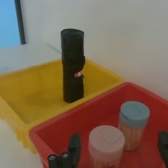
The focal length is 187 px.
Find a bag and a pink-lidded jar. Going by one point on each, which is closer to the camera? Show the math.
Bag: pixel (72, 65), depth ~ 38.1 cm
Pink-lidded jar: pixel (106, 145), depth ~ 24.5 cm
Depths: 24.5 < 38.1
Closer: pink-lidded jar
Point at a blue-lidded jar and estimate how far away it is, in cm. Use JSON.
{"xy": [133, 117], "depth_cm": 29.8}
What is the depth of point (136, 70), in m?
0.463
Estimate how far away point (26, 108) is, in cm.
40.8
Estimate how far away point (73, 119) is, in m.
0.319
